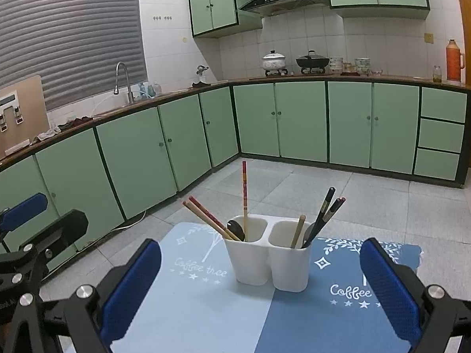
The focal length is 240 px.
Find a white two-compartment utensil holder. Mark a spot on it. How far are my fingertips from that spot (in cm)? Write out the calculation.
Where the fingertips would meet: pixel (262, 240), depth ≈ 12.9 cm
White two-compartment utensil holder: pixel (265, 255), depth ≈ 39.0 cm
Forward = object depth − fingertip depth = 39.0 − 12.9 = 26.1 cm
Right of the fingertips ≈ 0.6 cm
Down from the fingertips ≈ 9.9 cm
Total distance = √(forward² + right² + down²) = √(26.1² + 0.6² + 9.9²) = 27.9 cm
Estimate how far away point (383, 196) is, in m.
1.55
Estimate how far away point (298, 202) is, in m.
1.64
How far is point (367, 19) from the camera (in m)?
1.74
